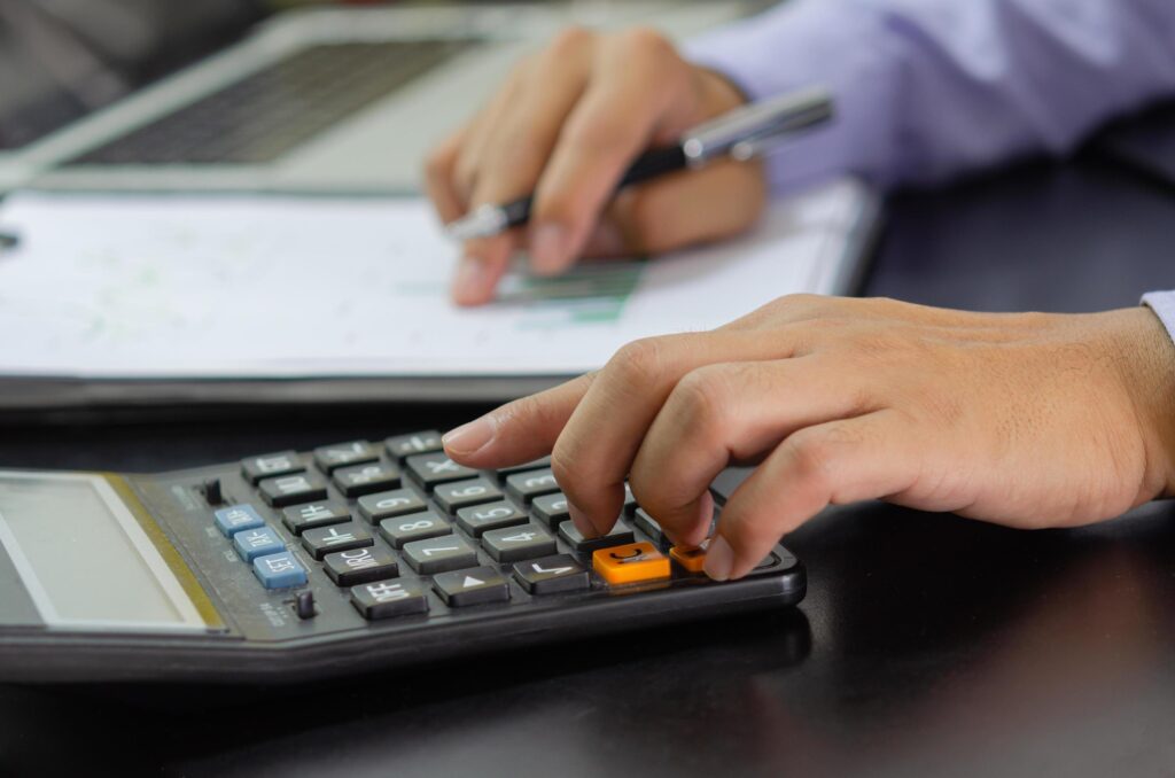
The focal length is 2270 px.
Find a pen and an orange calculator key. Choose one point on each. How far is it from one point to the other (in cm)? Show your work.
Pen: at (685, 154), depth ≈ 76.9 cm
Orange calculator key: at (630, 563), depth ≈ 48.6 cm
Offset across the image ≈ 12.0 cm
Depth offset = 76.9 - 48.6 = 28.3 cm
Straight-line distance = √(offset across the image² + depth offset²) = √(12.0² + 28.3²) = 30.7 cm
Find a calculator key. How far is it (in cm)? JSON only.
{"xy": [389, 598], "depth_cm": 47.0}
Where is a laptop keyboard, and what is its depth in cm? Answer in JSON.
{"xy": [274, 107], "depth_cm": 98.4}
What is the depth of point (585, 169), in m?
0.739
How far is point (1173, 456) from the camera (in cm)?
52.3
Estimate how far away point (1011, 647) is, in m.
0.474
